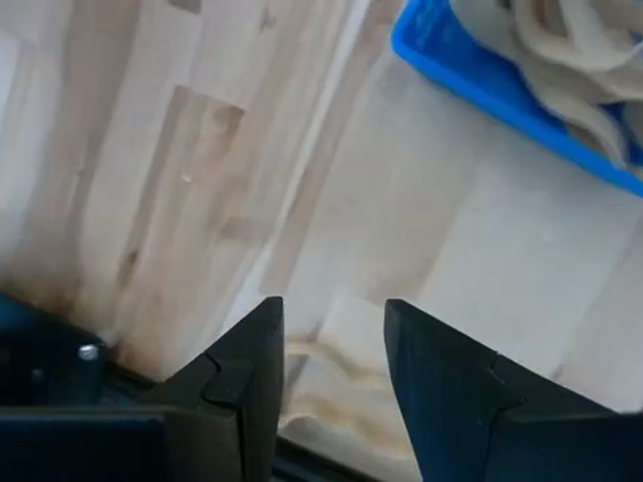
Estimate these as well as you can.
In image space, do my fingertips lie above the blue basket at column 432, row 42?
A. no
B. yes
A

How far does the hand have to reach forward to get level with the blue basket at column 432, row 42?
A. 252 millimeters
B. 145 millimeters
B

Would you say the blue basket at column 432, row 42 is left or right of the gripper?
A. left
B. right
B

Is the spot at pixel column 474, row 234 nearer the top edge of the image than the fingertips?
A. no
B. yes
B

